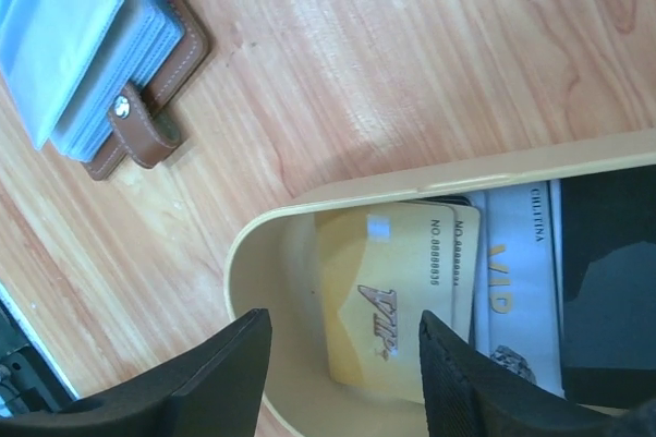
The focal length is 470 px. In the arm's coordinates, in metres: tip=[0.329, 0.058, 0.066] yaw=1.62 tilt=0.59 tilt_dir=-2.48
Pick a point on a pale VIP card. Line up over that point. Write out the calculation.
Pale VIP card: pixel (387, 245)
Where the gripper would land: (375, 278)
Offset right in the image ≈ 0.005 m
Offset up in the image ≈ 0.015 m
Image right, in the arm's axes = (cos(yaw), sin(yaw)) = (cos(1.62), sin(1.62)) = (-0.049, 0.999)
Image up, in the arm's axes = (-sin(yaw), cos(yaw)) = (-0.999, -0.049)
Move = offset right × image right + offset up × image up = 0.005 × (-0.049, 0.999) + 0.015 × (-0.999, -0.049) = (-0.015, 0.004) m
New position = tip + move = (0.329, 0.058) + (-0.015, 0.004) = (0.314, 0.062) m
Length of the move = √((-0.015)² + 0.004²) = 0.016 m
Lined up already (within 0.02 m)? 0.016 < 0.02, so yes
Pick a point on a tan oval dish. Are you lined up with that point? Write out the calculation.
Tan oval dish: pixel (367, 427)
Where the gripper would land: (375, 278)
Offset right in the image ≈ 0.002 m
Offset up in the image ≈ -0.061 m
Image right, in the arm's axes = (cos(yaw), sin(yaw)) = (cos(1.62), sin(1.62)) = (-0.049, 0.999)
Image up, in the arm's axes = (-sin(yaw), cos(yaw)) = (-0.999, -0.049)
Move = offset right × image right + offset up × image up = 0.002 × (-0.049, 0.999) + (-0.061) × (-0.999, -0.049) = (0.061, 0.005) m
New position = tip + move = (0.329, 0.058) + (0.061, 0.005) = (0.390, 0.063) m
Length of the move = √(0.061² + 0.005²) = 0.061 m
Lined up (within 0.02 m)? 0.061 ≥ 0.02, so no
